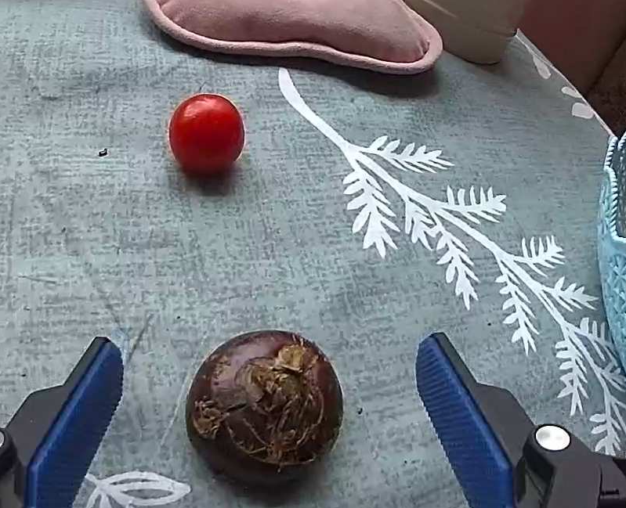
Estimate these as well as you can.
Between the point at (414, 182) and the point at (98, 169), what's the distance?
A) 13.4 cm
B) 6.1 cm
A
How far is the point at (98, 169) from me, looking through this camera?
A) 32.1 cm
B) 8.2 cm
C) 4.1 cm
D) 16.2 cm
D
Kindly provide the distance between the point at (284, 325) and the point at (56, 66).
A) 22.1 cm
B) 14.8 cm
B
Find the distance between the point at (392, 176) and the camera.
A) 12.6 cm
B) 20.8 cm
B
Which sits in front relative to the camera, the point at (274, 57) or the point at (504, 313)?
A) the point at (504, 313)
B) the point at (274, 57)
A
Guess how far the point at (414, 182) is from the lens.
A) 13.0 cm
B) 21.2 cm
B
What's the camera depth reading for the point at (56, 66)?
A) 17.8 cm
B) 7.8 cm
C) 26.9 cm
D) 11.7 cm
A
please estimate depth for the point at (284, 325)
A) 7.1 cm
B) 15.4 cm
B
